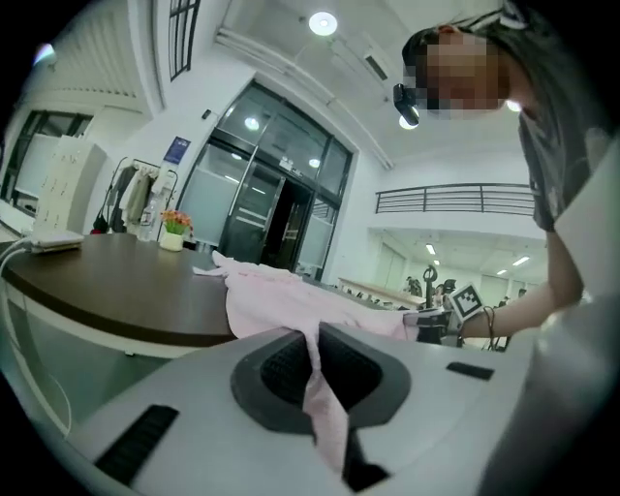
[request] Need the farther of the spot at pixel [370, 243] and the spot at pixel [185, 178] from the camera.
[reply] the spot at pixel [370, 243]
[request] The spot at pixel [385, 171] and the spot at pixel [313, 140]: which is further from the camera?
[reply] the spot at pixel [385, 171]
[request] What's the range from the camera to the spot at pixel [356, 223]?
[reply] about 4.13m
[request] What distance separates the spot at pixel [219, 169] from the camera?
[reply] about 2.27m
[request] the depth at the spot at pixel [298, 212]?
[reply] about 3.62m
[request] Roughly how far is the spot at pixel [356, 223] from the spot at pixel [219, 169] in the actual scene?
[reply] about 3.63m
